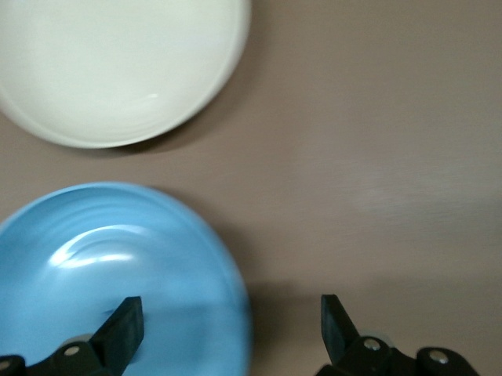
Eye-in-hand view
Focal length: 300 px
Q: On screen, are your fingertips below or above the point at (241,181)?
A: below
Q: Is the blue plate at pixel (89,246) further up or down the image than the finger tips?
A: up
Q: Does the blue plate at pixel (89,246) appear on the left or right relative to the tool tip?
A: left
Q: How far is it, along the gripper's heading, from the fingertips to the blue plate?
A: 6.0 cm
